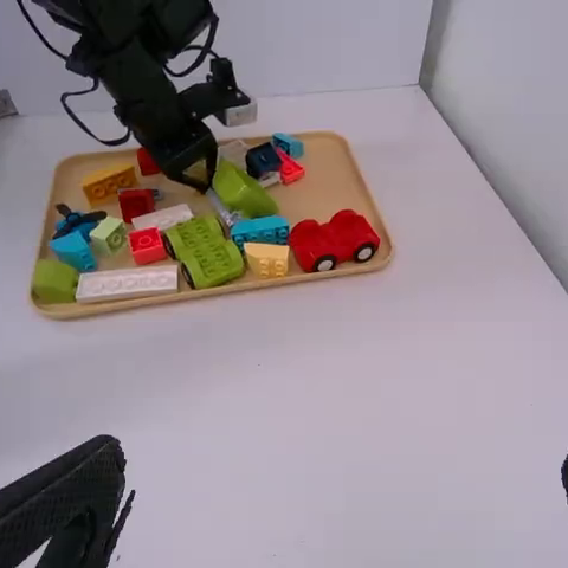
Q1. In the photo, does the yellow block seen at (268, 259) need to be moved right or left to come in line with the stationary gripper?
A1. right

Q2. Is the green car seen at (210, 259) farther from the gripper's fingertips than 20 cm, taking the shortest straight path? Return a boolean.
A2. true

